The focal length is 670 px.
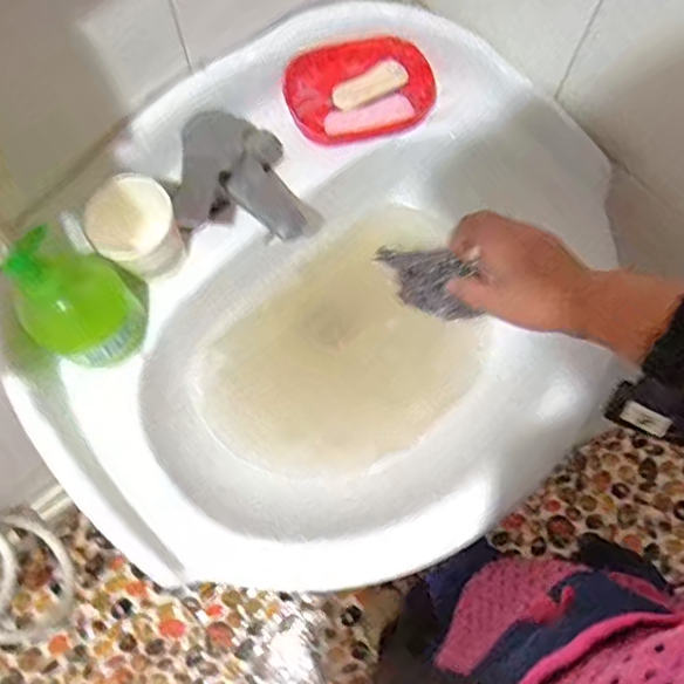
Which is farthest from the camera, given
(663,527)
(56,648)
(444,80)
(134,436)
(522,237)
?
(663,527)

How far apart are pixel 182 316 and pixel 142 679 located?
2.746 ft

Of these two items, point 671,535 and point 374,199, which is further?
point 671,535

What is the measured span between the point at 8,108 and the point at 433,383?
48.6cm

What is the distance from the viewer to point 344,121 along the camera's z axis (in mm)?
657

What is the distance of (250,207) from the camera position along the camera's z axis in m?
0.58

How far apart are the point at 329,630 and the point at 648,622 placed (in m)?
0.93

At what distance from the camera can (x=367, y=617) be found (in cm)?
125.8

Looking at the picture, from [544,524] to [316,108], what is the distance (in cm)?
96.2

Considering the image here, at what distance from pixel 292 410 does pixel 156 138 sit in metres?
0.29

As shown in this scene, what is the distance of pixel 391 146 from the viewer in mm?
672

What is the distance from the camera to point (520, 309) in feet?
1.69

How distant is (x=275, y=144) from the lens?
25.82 inches

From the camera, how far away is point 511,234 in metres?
0.53

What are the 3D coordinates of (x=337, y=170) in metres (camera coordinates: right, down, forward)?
(-0.004, -0.171, 0.669)

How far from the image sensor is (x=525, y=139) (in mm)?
637

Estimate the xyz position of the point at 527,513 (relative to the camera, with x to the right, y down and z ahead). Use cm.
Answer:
(36.2, 33.5, 131.3)

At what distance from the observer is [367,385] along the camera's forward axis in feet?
2.27

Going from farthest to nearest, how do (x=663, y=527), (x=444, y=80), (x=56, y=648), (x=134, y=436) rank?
(x=663, y=527)
(x=56, y=648)
(x=444, y=80)
(x=134, y=436)

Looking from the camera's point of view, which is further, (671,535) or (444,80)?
(671,535)

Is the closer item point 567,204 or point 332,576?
point 332,576

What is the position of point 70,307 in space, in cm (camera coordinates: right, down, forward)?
(-21.2, -2.7, 52.6)

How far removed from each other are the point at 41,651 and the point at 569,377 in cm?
107.7
